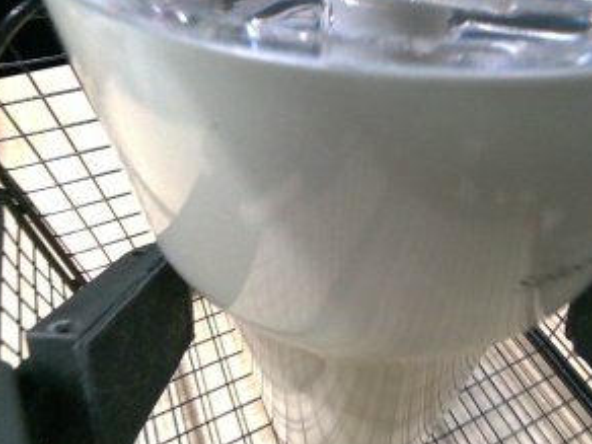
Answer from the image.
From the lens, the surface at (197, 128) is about 5 cm away.
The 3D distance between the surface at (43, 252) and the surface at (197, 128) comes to 18 cm.
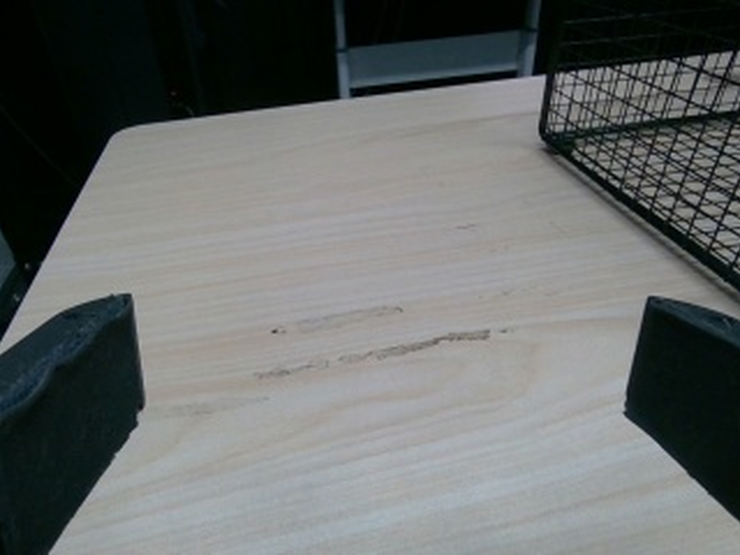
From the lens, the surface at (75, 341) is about 7 cm away.
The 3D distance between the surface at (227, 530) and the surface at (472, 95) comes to 44 cm.
